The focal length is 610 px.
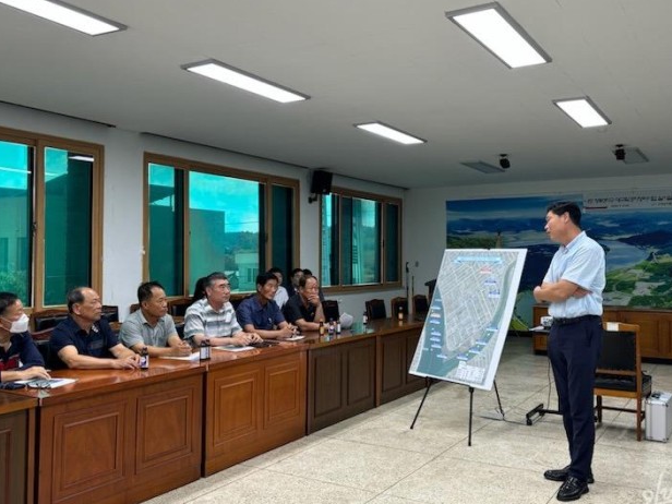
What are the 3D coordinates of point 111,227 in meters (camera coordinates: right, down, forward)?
(-2.42, -0.27, 6.70)

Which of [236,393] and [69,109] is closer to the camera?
[236,393]

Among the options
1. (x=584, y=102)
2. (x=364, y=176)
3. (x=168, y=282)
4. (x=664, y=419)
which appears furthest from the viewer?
(x=364, y=176)

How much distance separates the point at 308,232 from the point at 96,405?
6.64m

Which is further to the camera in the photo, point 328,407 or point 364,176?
point 364,176

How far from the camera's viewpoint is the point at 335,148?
795 cm

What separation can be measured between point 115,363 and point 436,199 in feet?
30.6

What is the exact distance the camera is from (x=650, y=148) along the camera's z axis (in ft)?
25.7

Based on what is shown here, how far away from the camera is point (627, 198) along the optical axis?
34.0 feet

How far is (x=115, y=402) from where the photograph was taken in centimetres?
329

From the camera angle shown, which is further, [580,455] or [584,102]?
[584,102]

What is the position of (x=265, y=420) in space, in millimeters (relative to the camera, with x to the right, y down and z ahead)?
(-497, 1192, 4360)

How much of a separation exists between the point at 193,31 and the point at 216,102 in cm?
174

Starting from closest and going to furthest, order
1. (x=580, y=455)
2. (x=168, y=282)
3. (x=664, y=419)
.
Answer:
(x=580, y=455) → (x=664, y=419) → (x=168, y=282)

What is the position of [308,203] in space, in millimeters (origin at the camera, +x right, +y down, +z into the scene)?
(-437, -768, 9707)

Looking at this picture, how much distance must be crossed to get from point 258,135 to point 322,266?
343cm

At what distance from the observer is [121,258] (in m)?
6.80

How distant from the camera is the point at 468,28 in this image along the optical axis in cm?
374

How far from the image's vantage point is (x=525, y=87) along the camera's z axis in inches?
200

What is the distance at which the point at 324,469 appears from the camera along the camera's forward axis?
4.05 m

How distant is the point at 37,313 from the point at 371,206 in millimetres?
6909

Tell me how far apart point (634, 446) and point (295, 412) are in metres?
2.56

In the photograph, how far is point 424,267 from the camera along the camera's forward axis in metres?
12.4
